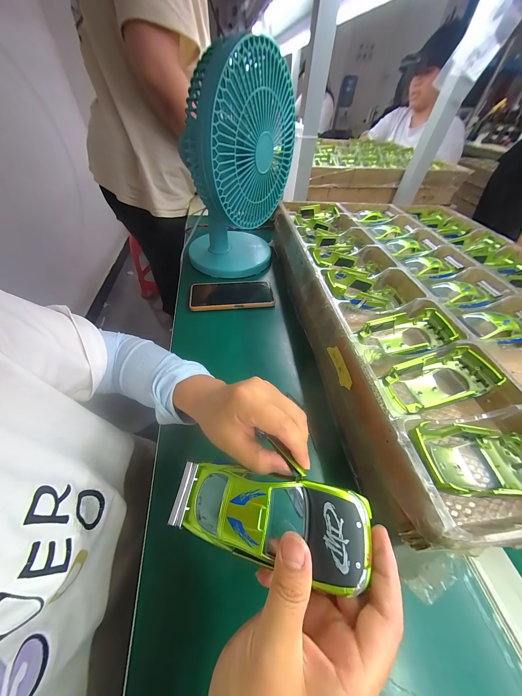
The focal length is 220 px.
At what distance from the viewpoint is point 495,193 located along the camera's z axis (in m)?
1.355

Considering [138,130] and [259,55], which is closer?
[259,55]

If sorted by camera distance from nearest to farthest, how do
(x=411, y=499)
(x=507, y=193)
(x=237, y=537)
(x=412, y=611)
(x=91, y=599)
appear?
(x=237, y=537) → (x=411, y=499) → (x=412, y=611) → (x=91, y=599) → (x=507, y=193)

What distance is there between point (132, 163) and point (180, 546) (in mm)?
854

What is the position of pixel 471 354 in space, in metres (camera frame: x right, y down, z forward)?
(0.236, 0.007, 0.250)

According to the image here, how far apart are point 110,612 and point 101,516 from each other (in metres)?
0.109

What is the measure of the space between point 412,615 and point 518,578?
0.360 ft

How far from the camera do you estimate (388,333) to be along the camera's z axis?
315 millimetres

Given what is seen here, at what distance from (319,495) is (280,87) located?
55.9 cm

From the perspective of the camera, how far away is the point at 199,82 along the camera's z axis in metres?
0.285

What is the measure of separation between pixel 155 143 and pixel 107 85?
5.10 inches

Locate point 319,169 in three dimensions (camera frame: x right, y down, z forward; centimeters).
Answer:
(16.2, -49.3, 61.4)

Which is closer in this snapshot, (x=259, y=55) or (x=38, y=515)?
(x=38, y=515)

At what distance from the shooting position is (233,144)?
324 mm

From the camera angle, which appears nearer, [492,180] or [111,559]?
[111,559]

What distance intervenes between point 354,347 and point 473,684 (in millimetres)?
270

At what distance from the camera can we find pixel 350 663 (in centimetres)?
10.4

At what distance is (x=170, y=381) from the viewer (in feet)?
0.776

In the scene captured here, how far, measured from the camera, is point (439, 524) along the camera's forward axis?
14.6 cm

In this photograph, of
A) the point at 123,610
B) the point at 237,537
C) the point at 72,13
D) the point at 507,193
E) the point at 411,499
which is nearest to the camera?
the point at 237,537

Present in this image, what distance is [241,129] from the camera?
1.040ft

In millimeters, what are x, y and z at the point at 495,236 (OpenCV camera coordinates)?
(499, -237, 472)

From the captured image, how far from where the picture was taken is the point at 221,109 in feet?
0.937
